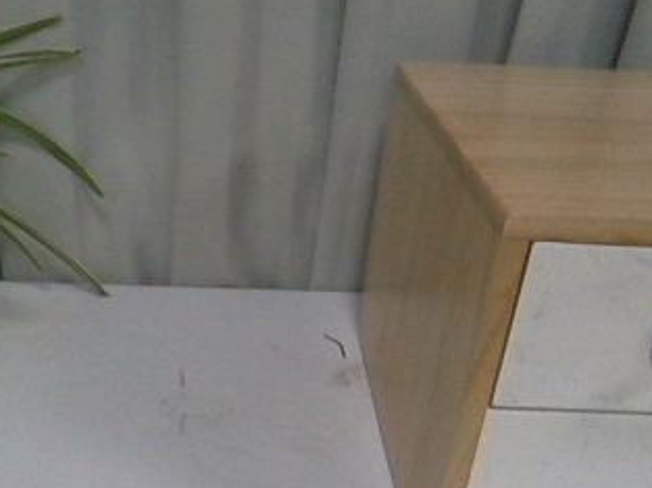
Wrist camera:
Give the depth of the point at 321,470 relative to the camera. (in cm)
50.9 centimeters
Give the depth of the point at 288,276 relative to the camera. (in cm)
71.7 centimeters
Give the depth of the point at 119,130 relative to the camera. (in cm)
63.8 centimeters
